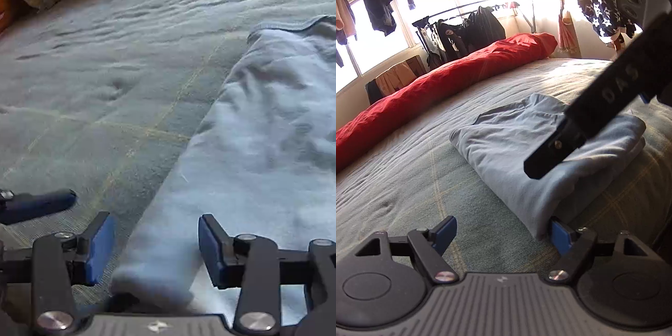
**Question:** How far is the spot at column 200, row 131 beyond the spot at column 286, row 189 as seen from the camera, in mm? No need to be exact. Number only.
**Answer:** 60

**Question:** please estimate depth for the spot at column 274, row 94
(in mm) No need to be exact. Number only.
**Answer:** 247

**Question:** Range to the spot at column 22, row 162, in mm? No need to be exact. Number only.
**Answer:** 376

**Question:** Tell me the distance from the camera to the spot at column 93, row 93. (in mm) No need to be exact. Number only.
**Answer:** 417

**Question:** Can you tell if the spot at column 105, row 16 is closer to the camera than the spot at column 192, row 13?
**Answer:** no

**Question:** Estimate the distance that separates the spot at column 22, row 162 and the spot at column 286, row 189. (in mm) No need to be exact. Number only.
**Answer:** 303

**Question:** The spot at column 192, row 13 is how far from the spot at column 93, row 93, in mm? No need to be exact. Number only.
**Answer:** 200

